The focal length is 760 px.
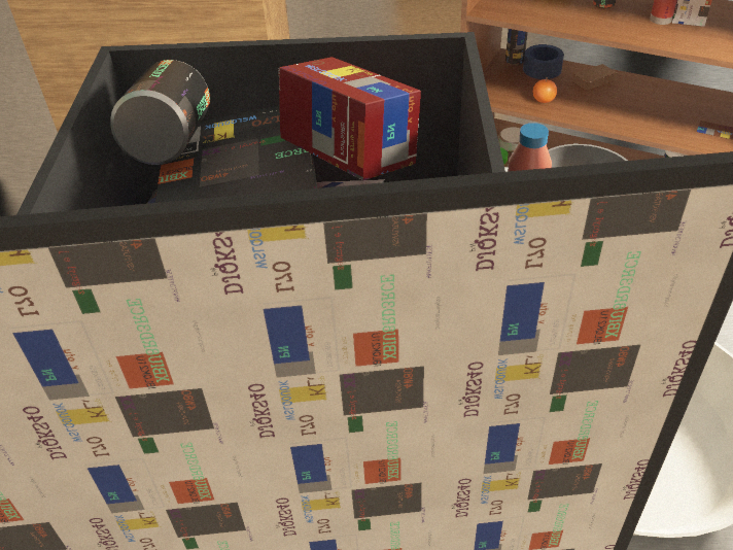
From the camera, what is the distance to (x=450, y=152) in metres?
0.907

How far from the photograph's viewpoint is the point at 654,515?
0.640 m

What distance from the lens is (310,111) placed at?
723 mm

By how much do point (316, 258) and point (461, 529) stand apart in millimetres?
221

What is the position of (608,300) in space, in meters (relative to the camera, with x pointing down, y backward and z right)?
(0.010, -0.298, 0.095)

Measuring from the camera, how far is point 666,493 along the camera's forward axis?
2.145 feet

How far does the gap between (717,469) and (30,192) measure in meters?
0.638

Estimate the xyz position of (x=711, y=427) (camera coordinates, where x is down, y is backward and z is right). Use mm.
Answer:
(141, -699, 318)

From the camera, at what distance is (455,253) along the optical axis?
0.273 metres

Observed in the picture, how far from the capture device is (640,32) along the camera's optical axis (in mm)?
1735

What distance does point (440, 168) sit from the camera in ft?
3.026

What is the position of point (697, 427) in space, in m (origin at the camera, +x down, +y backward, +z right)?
(0.141, -0.700, 0.305)

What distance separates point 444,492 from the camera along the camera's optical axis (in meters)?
0.389

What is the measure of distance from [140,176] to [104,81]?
138mm

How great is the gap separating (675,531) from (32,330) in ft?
1.703

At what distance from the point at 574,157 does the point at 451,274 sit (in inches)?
28.89

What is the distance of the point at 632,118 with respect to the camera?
1899mm
